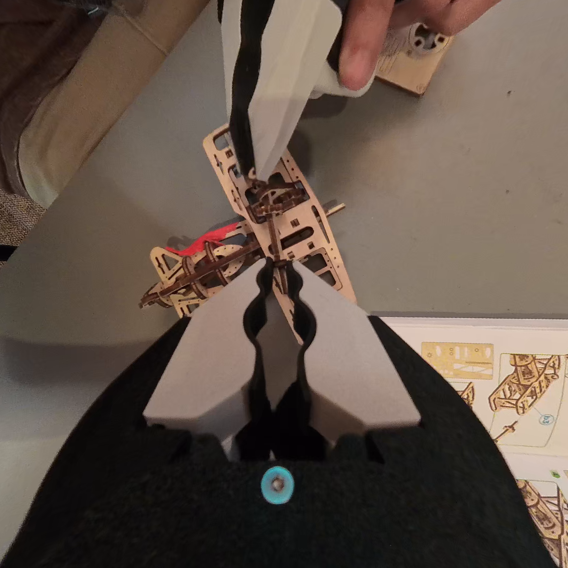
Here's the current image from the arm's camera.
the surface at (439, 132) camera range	0.19 metres
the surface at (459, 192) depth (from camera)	0.19 metres
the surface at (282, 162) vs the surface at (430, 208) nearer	the surface at (282, 162)
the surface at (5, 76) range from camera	0.23 metres
